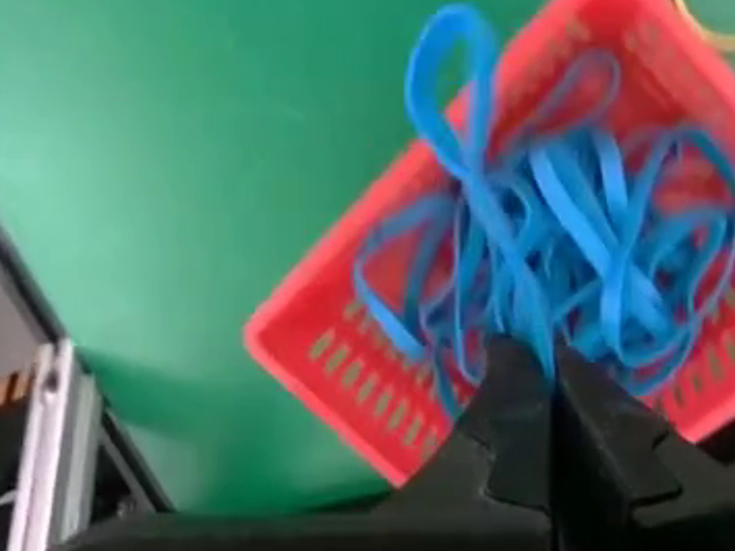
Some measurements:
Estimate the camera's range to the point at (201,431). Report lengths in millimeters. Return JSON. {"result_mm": 315}
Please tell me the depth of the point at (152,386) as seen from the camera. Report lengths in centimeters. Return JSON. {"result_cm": 31.4}
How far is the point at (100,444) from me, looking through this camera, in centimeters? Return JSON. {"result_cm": 32.5}
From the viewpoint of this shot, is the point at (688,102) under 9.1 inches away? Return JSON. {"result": true}
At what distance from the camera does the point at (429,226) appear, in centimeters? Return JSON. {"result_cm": 22.2}
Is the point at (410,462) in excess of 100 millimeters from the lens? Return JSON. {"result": true}
